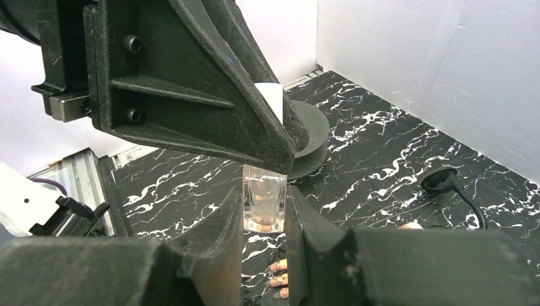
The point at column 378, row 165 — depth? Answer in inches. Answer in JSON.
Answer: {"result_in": 23.9}
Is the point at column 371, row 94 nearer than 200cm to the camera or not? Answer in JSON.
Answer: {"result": true}
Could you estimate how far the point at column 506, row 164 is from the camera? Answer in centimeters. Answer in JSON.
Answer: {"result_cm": 57.7}
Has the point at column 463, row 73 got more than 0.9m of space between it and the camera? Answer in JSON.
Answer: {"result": false}
